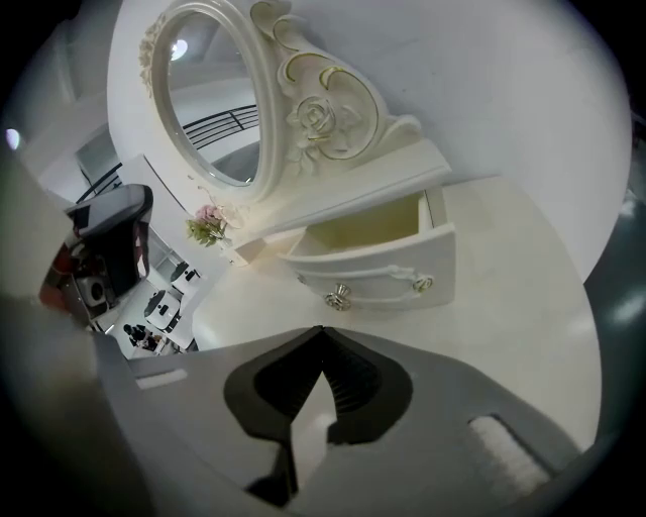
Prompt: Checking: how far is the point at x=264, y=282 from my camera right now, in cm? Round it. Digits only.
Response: 35

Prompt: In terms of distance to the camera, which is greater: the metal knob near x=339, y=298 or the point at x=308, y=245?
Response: point at x=308, y=245

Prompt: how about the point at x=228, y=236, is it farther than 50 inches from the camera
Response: No.

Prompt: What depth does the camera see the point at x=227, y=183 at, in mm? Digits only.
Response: 433

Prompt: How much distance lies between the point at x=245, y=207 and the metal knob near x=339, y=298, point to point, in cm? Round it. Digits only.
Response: 47

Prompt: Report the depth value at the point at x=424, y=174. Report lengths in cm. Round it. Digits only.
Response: 9

